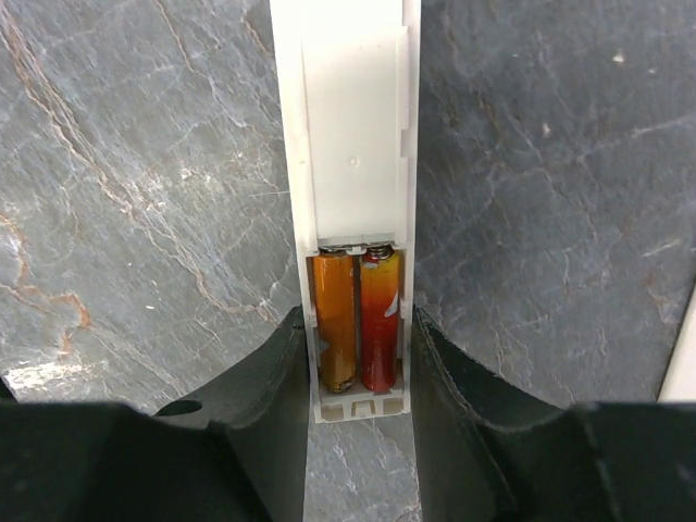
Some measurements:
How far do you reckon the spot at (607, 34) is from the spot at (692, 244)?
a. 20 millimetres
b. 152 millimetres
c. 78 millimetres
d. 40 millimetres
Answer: c
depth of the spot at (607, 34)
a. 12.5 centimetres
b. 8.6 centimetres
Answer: a
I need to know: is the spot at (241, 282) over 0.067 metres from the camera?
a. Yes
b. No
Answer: a
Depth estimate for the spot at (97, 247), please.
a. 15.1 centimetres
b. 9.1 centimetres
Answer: a
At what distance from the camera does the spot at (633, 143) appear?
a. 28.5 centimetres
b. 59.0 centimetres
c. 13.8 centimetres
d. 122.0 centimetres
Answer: c
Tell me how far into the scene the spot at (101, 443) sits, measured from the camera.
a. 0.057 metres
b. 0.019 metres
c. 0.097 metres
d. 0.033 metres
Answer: d
